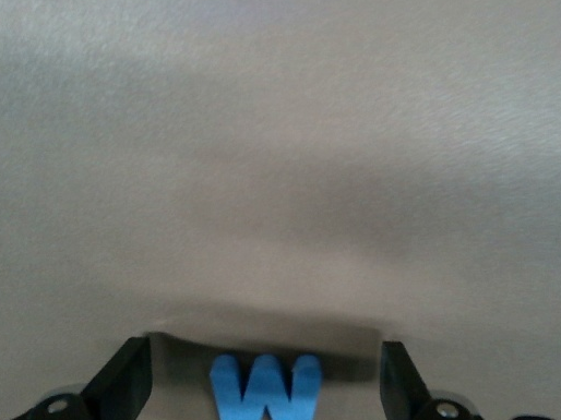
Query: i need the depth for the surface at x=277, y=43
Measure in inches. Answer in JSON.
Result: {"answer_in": 5.1}
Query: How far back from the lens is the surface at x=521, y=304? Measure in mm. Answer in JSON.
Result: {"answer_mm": 146}
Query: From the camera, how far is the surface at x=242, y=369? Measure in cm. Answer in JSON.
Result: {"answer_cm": 15.3}
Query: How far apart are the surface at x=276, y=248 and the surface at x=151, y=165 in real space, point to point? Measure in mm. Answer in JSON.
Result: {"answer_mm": 49}
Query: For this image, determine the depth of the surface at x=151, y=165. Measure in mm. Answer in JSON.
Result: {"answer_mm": 138}
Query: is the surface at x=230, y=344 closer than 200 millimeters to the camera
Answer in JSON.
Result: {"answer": true}
